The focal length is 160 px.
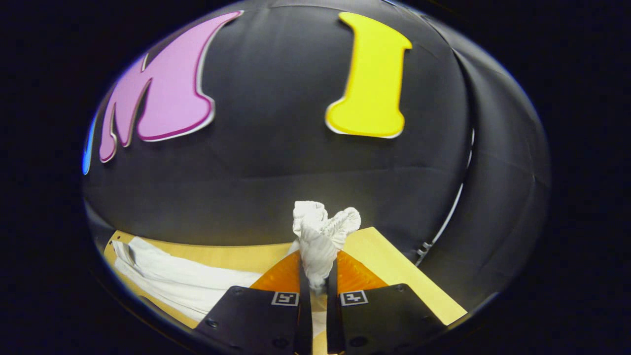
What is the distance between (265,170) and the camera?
0.255 metres

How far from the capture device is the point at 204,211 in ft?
0.881

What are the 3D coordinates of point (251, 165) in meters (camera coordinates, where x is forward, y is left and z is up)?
(0.245, 0.108, 0.029)

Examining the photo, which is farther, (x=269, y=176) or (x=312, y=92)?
(x=269, y=176)

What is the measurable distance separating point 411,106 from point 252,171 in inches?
13.21

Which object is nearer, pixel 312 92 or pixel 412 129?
pixel 312 92

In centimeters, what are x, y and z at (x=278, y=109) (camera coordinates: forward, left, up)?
(20.6, 5.5, 12.0)

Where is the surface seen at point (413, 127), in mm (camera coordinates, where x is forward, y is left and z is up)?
(269, -206, 128)

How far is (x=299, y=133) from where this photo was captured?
0.771 feet

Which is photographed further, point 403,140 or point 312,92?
point 403,140

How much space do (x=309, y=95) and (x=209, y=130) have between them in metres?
0.167

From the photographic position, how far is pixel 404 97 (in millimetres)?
230

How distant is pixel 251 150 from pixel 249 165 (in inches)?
1.16

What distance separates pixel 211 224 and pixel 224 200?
0.093m

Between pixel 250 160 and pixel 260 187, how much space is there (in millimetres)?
60

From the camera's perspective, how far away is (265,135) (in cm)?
22.3

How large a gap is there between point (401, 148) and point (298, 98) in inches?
9.12

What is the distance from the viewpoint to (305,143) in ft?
0.810

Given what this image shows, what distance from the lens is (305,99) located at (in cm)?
20.6

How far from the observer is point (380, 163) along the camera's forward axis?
0.301 meters

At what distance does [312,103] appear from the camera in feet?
0.696
